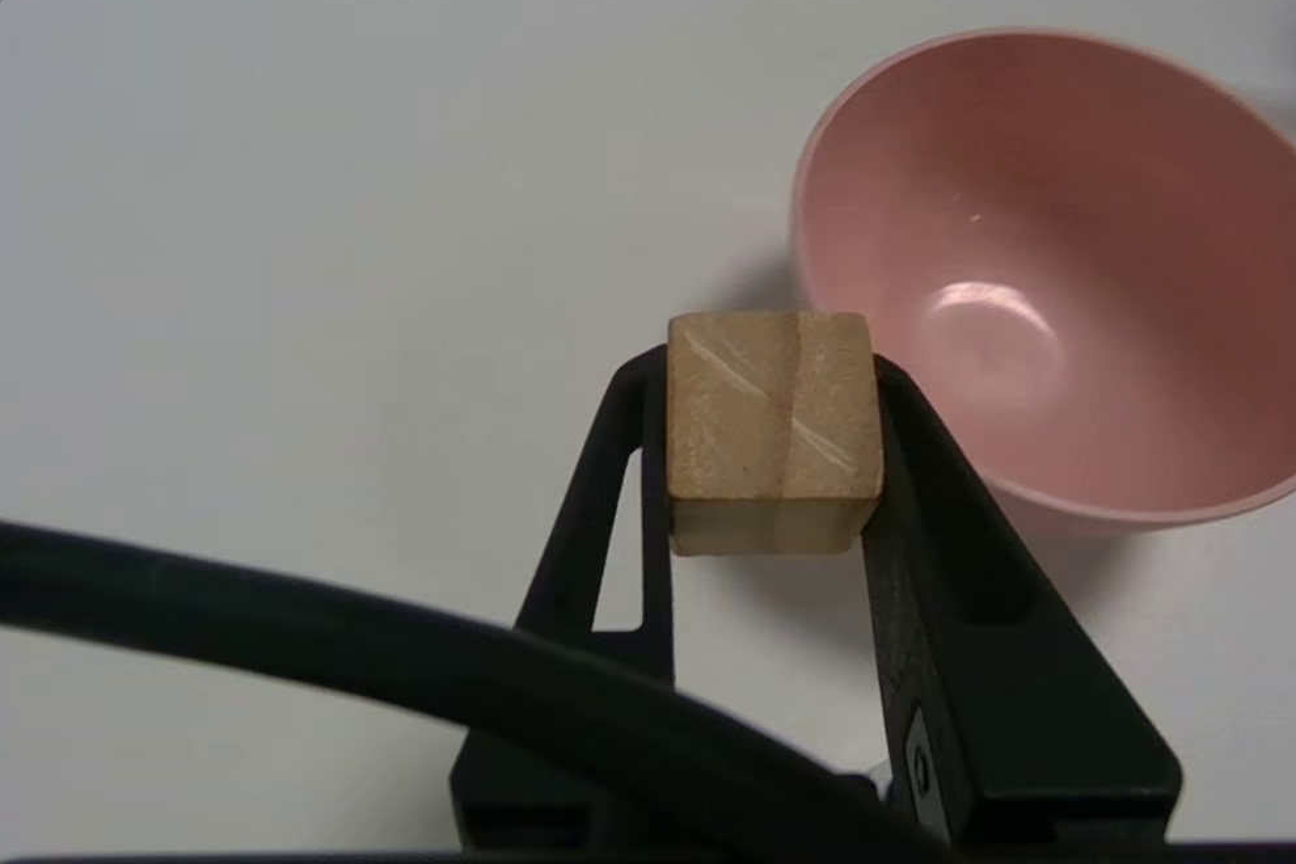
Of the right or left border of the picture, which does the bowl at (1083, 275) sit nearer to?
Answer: Right
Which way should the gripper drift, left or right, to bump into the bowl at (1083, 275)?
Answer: Right
